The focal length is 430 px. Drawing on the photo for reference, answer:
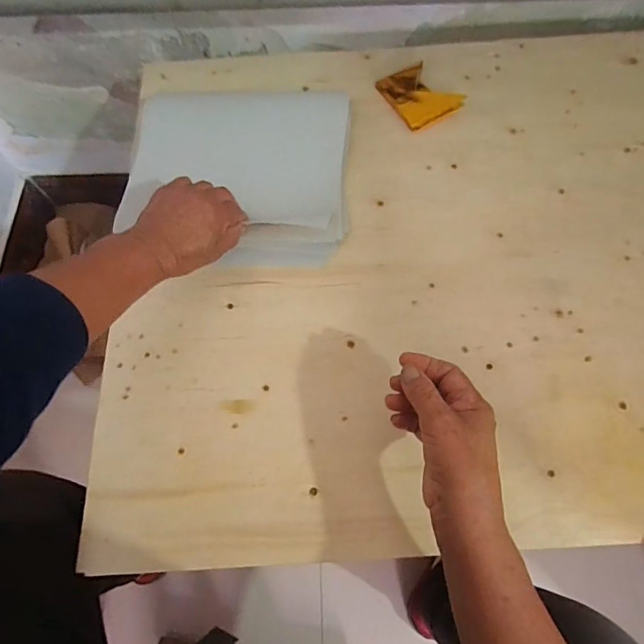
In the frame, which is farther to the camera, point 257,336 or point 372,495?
point 257,336

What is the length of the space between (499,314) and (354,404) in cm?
18.2

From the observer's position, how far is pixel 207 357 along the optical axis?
44.2 cm

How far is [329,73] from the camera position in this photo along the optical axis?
1.946 ft

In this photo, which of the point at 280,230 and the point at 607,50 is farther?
the point at 607,50

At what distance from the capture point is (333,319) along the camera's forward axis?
1.493 feet

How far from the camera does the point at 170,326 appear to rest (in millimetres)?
456

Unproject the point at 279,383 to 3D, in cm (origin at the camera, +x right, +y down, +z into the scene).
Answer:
(-4.3, 6.2, 43.1)

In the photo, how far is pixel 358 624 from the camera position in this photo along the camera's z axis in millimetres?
707

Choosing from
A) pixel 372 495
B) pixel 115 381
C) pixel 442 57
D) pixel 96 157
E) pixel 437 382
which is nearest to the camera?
pixel 437 382

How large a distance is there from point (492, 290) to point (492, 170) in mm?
158

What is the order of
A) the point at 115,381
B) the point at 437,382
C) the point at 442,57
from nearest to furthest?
the point at 437,382, the point at 115,381, the point at 442,57

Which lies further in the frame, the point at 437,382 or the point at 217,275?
the point at 217,275

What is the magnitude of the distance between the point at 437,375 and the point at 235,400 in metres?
0.199

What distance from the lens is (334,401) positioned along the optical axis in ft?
1.382

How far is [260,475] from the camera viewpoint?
0.400 m

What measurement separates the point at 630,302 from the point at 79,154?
987mm

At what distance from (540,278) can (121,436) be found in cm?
46.4

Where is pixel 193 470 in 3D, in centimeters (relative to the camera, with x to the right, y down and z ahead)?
(-12.1, 14.0, 40.1)

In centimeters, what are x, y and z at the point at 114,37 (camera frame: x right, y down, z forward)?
(-31.3, -42.8, 64.3)

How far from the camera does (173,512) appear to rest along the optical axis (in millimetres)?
386

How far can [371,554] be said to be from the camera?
372 millimetres

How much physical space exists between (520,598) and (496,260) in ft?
1.078
